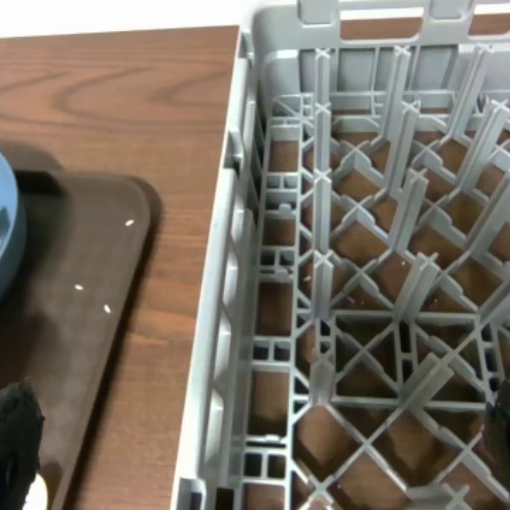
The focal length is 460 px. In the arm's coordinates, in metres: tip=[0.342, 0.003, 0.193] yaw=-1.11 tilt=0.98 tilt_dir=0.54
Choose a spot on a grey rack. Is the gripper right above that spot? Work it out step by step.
Grey rack: pixel (462, 235)
Spot straight below the gripper: (296, 490)
Offset right in the picture ≈ 0.119 m
Offset up in the picture ≈ 0.156 m
Picture right, in the arm's axes = (cos(yaw), sin(yaw)) = (cos(-1.11), sin(-1.11)) = (0.445, -0.896)
Picture up, in the arm's axes = (-sin(yaw), cos(yaw)) = (0.896, 0.445)
Move = offset right × picture right + offset up × picture up = 0.119 × (0.445, -0.896) + 0.156 × (0.896, 0.445) = (0.193, -0.037) m
Goal = tip + move = (0.342, 0.003) + (0.193, -0.037) = (0.535, -0.034) m
Length of the move = √(0.193² + (-0.037)²) = 0.197 m
Lined up (within 0.02 m)? 0.197 ≥ 0.02, so no
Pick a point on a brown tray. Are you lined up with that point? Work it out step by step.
Brown tray: pixel (43, 342)
Spot straight below the gripper: (296, 490)
Offset right in the picture ≈ -0.176 m
Offset up in the picture ≈ 0.094 m
Picture right, in the arm's axes = (cos(yaw), sin(yaw)) = (cos(-1.11), sin(-1.11)) = (0.445, -0.896)
Picture up, in the arm's axes = (-sin(yaw), cos(yaw)) = (0.896, 0.445)
Move = offset right × picture right + offset up × picture up = -0.176 × (0.445, -0.896) + 0.094 × (0.896, 0.445) = (0.006, 0.200) m
Goal = tip + move = (0.342, 0.003) + (0.006, 0.200) = (0.348, 0.203) m
Length of the move = √(0.006² + 0.200²) = 0.200 m
Lined up (within 0.02 m)? 0.200 ≥ 0.02, so no
